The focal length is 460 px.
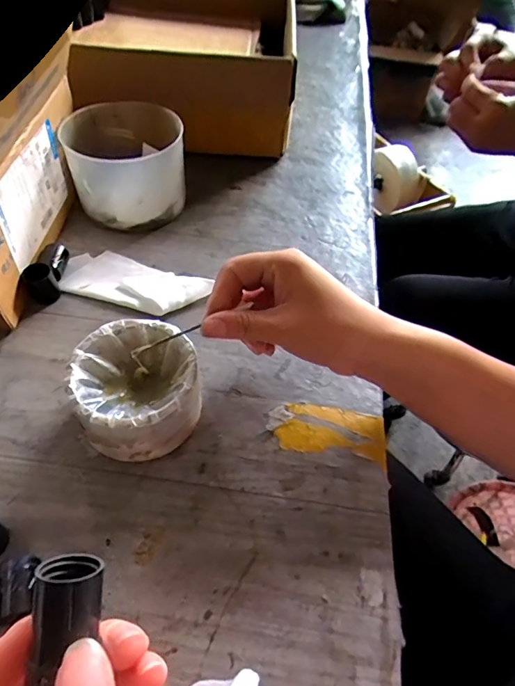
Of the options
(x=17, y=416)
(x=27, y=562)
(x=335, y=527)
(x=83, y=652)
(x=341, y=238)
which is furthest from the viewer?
(x=341, y=238)

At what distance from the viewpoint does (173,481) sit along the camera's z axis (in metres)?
0.301

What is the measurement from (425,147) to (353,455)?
200.1 cm

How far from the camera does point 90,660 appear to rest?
0.136 m

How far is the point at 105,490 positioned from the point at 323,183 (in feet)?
1.315

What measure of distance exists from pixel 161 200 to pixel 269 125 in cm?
16.6

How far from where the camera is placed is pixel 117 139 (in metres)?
0.483

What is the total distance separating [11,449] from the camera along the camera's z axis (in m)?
0.309

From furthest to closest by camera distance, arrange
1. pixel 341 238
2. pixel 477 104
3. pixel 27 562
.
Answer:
1. pixel 477 104
2. pixel 341 238
3. pixel 27 562

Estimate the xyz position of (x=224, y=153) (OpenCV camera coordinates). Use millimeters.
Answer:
(-39, -223, 538)

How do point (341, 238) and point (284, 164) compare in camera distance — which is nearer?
point (341, 238)

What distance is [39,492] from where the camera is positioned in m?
0.293

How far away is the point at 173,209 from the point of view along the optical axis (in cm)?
46.6

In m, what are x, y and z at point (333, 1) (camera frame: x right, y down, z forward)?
(0.144, -0.653, 0.874)

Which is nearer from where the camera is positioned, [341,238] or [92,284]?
[92,284]

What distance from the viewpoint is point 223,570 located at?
0.270 m

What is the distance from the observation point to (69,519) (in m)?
0.284

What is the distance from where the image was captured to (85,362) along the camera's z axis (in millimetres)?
303

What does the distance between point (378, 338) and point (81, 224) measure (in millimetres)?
329

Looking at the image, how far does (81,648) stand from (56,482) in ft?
0.584

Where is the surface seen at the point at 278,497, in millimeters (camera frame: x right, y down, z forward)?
(13, 102, 301)

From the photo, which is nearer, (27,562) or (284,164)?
(27,562)

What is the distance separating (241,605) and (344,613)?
5.8 centimetres
